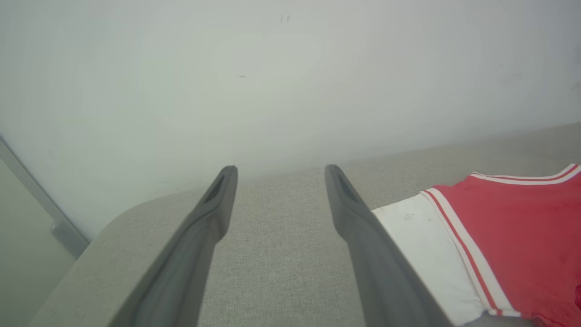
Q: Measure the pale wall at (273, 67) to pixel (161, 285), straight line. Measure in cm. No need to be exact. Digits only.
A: 46
